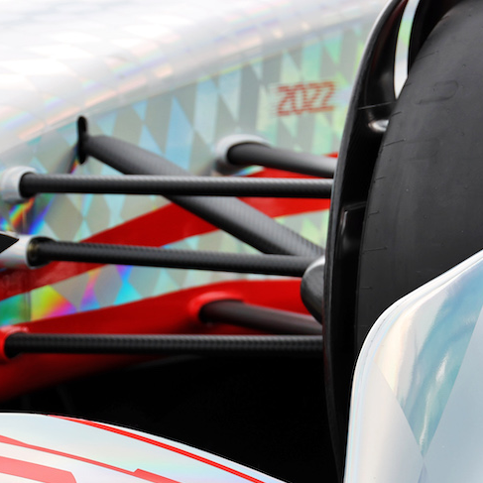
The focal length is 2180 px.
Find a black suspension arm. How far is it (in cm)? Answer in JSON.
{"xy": [175, 185], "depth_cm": 209.1}
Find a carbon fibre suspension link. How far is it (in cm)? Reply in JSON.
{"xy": [201, 204], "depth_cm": 226.3}
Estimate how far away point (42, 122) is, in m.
2.27
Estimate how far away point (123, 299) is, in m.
2.33
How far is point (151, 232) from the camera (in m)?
2.36
